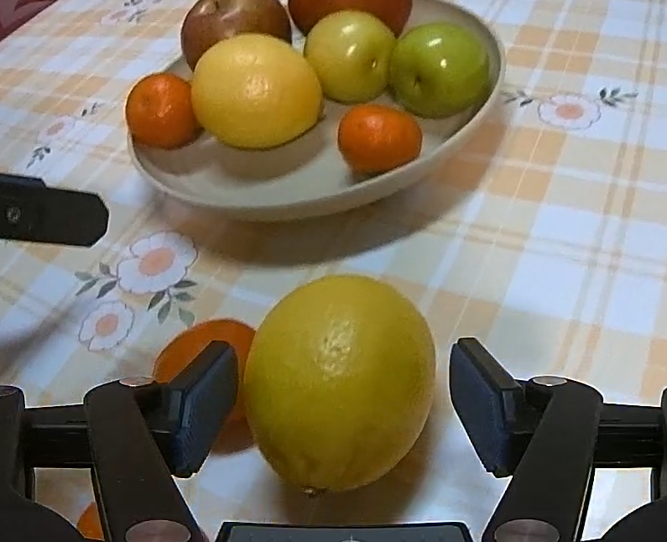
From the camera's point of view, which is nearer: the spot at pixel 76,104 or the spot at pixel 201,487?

Should be the spot at pixel 201,487.

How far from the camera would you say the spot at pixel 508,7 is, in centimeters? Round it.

37 cm, roughly.

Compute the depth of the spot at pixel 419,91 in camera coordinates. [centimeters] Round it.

Close to 28 cm.

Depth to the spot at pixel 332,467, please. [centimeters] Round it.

Roughly 14 cm from the viewpoint.

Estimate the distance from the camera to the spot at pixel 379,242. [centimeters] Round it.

It's about 26 cm away.

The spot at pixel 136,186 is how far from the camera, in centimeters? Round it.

Its depth is about 32 cm.

